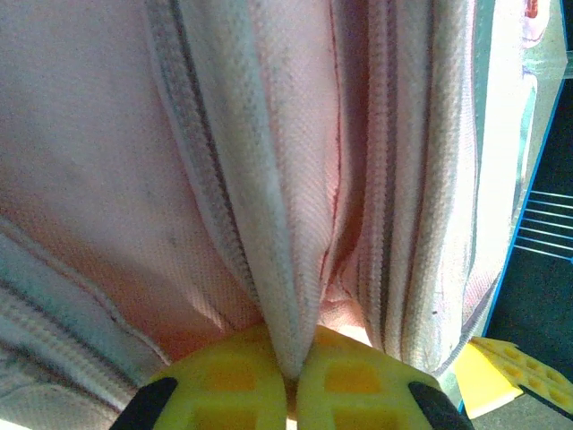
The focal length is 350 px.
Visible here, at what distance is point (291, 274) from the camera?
0.073 meters

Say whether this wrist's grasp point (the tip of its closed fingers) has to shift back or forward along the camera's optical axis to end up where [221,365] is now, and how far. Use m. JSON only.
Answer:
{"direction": "back", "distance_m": 0.025}

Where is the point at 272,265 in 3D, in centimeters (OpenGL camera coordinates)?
(-0.3, -1.0, -7.2)

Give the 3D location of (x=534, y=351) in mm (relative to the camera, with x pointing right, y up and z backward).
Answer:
(441, -243, -612)

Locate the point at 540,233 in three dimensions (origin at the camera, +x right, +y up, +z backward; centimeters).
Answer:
(47.5, -3.5, -64.5)

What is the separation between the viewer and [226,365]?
68 millimetres

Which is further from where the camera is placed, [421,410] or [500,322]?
[500,322]

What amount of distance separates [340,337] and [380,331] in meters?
0.028

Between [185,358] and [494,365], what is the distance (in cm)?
20.2

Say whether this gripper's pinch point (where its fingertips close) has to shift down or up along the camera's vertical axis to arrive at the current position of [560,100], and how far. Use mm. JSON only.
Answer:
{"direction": "up", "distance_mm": 256}

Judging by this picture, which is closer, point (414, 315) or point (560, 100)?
point (414, 315)

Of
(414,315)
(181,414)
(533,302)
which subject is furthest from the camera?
(533,302)

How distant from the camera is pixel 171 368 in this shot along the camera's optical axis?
0.216 ft

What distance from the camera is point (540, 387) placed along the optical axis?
197 millimetres

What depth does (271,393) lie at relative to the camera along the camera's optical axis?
58 mm

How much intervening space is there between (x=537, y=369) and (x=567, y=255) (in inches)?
20.76

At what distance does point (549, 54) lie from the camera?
0.539 metres

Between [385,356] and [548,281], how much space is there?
0.720 metres

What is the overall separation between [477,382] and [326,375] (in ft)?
0.617

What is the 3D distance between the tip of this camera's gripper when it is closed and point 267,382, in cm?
3.2

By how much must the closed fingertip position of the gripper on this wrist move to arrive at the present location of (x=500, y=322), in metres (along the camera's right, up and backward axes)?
(0.406, -0.170, -0.562)

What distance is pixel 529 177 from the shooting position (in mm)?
610

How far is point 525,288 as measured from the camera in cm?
64.2

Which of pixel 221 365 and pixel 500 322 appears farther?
pixel 500 322

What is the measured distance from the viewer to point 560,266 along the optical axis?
2.024 ft

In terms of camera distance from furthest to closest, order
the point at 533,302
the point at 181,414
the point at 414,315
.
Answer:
the point at 533,302
the point at 414,315
the point at 181,414
